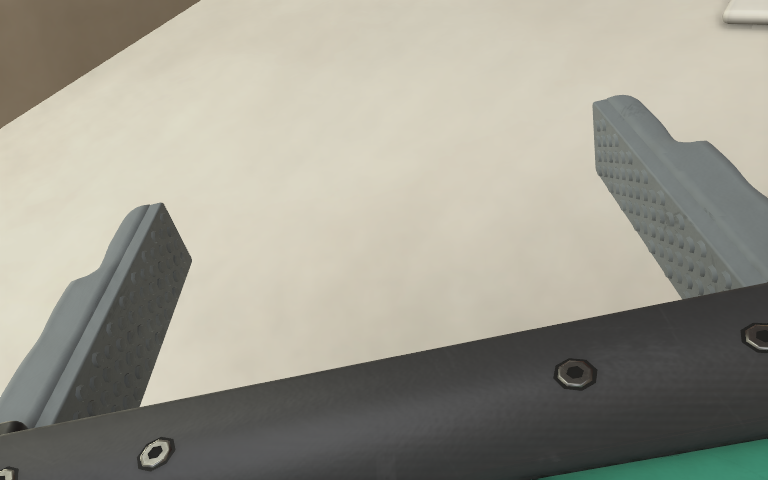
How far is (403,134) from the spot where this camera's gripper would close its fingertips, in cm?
19.2

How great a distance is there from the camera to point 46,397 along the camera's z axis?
10.9 cm

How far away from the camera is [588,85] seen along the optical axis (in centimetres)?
34.0

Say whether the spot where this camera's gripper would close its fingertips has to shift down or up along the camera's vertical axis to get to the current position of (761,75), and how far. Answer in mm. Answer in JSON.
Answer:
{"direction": "up", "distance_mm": 66}

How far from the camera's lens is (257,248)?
1.007 feet

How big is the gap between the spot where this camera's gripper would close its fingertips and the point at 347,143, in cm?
19.9

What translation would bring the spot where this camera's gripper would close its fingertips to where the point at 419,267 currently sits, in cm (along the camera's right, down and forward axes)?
(1.6, 2.6, 10.4)

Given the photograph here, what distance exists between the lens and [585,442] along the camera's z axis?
6.4 cm

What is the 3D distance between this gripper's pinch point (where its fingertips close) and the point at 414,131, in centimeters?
19.2

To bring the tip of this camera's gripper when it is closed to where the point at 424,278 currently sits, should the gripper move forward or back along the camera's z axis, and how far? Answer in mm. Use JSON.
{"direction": "forward", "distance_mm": 98}

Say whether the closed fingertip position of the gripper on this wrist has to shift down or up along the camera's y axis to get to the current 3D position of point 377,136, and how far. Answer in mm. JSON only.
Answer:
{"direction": "up", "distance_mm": 44}

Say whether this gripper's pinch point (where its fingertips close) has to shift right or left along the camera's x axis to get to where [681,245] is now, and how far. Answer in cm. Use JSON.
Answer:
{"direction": "right", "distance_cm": 5.5}

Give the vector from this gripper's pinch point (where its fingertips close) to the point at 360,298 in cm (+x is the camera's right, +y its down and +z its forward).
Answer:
(-0.9, 3.9, 9.9)

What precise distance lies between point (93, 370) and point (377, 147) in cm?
24.6

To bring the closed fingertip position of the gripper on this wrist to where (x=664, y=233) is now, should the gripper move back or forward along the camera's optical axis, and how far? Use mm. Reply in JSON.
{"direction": "back", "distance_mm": 44}

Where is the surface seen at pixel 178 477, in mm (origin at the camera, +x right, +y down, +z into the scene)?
(-24, 27, 72)

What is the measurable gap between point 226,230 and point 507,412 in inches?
10.79

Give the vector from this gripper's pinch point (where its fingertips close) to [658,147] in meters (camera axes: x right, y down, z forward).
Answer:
(0.057, -0.005, -0.036)

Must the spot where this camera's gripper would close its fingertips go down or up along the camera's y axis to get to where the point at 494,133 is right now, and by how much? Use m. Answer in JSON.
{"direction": "up", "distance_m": 0.042}

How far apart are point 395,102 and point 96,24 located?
3.863ft
